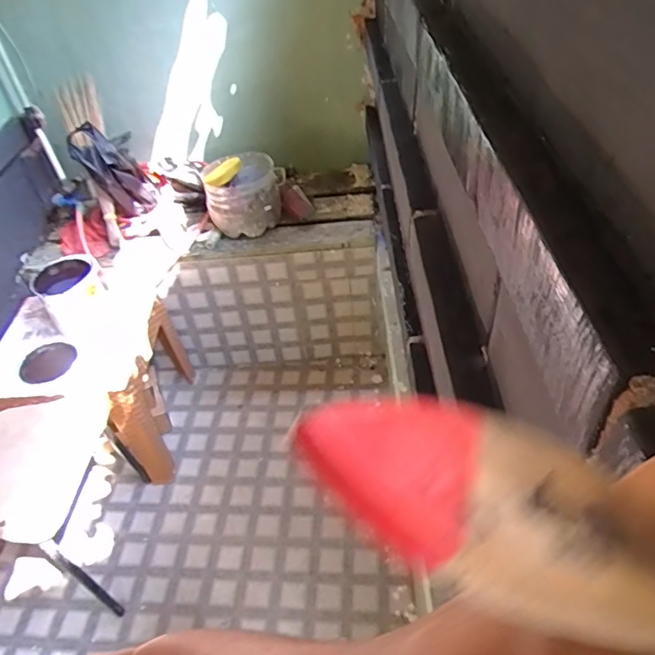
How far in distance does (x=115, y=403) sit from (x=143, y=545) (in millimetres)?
473

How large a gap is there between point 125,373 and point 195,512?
509 millimetres

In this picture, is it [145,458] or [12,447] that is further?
[145,458]

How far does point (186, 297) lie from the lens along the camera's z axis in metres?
1.87

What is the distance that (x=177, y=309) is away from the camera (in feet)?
6.24

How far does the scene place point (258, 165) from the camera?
1737 mm

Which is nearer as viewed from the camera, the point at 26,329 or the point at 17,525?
the point at 17,525

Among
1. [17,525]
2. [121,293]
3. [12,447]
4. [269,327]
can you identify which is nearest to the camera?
[17,525]

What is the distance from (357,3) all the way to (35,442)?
1.58 metres

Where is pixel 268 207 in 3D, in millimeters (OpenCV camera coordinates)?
(-202, -412, 1875)

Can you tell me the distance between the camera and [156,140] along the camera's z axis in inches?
76.47

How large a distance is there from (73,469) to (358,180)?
1.35 metres

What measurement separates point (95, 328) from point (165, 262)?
1.011 ft

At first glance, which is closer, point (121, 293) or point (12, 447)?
point (12, 447)

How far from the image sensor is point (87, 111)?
5.428 ft

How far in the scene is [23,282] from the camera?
1748 millimetres

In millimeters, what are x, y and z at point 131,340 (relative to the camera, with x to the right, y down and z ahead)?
(-603, 40, 1681)

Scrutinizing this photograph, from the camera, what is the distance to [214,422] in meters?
1.95

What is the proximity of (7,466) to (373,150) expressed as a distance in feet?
4.49

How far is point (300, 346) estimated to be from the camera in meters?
2.05

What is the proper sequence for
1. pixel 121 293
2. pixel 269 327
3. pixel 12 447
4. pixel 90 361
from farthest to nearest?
pixel 269 327, pixel 121 293, pixel 90 361, pixel 12 447

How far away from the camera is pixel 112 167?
1.74 meters

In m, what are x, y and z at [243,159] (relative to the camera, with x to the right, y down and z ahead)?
(-0.266, -0.529, 1.720)
